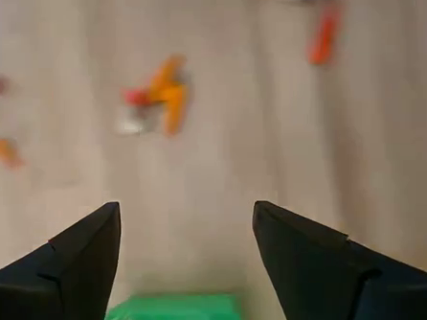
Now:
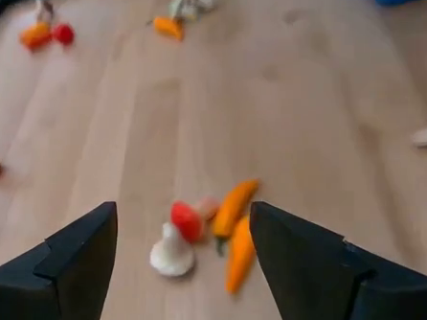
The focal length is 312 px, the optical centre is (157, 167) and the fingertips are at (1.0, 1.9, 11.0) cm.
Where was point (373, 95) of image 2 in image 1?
out of view
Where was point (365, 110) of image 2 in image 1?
out of view
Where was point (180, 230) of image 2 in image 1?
[135, 105]
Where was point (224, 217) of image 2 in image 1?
[161, 89]
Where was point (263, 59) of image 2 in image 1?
out of view
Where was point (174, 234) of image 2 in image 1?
[133, 108]
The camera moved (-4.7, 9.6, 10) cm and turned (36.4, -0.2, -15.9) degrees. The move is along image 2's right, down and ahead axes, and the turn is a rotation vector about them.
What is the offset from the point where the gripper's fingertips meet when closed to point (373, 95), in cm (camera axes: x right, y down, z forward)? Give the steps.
Match in image 1: out of view, so can't triangulate
Estimated depth: about 24.2 cm
Right of the camera: about 17.0 cm
Down from the camera: about -5.7 cm
From the fingertips = (right, down, depth) - fingertips = (17.0, -5.7, 24.2) - (1.0, 1.9, 11.0) = (16.0, -7.6, 13.2) cm
Is that point where the fingertips would close? no
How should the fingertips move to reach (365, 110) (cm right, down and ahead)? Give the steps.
Match in image 1: out of view, so can't triangulate
Estimated depth: about 23.7 cm
Right of the camera: about 16.0 cm
Down from the camera: about -4.4 cm
From the fingertips = (right, down, depth) - fingertips = (16.0, -4.4, 23.7) - (1.0, 1.9, 11.0) = (15.0, -6.3, 12.7) cm
Is that point where the fingertips would close? no
